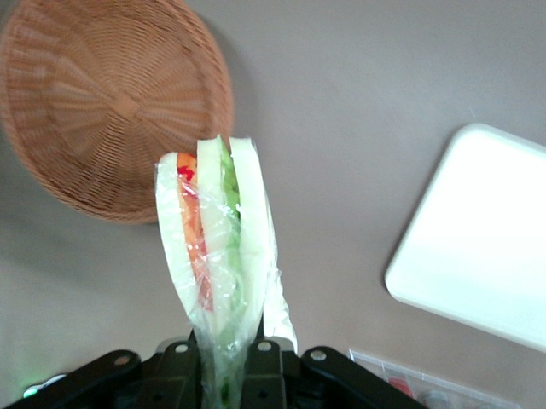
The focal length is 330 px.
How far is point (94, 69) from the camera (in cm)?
42.3
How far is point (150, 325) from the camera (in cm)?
55.0
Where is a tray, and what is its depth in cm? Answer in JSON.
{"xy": [478, 247], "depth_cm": 47.5}
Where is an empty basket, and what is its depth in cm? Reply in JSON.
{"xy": [112, 102], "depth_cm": 43.3}
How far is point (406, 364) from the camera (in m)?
0.540
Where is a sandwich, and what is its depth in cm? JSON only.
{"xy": [217, 247], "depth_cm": 14.1}
